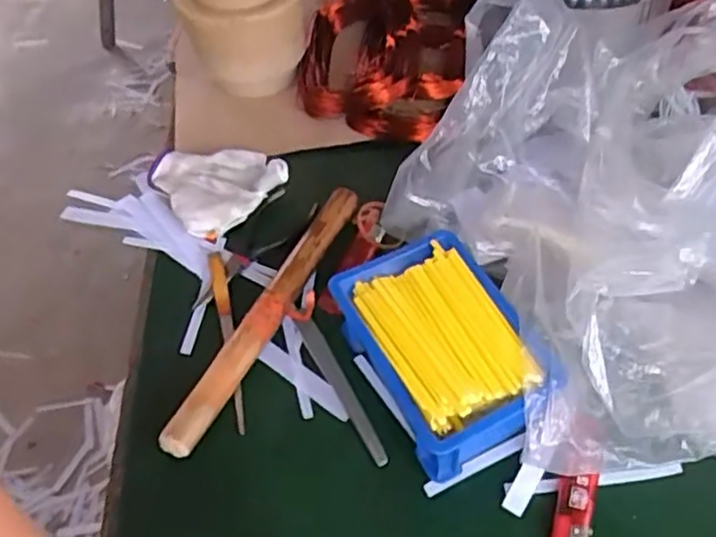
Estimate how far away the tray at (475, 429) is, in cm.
45.5
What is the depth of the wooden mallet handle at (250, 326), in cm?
49.5
